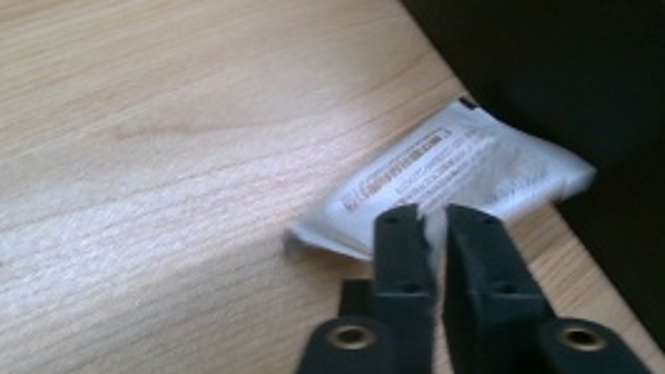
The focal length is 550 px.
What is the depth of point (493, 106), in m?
0.155
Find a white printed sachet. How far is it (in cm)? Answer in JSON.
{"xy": [465, 161], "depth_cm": 13.2}
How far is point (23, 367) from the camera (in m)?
0.109
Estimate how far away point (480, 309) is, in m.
0.076
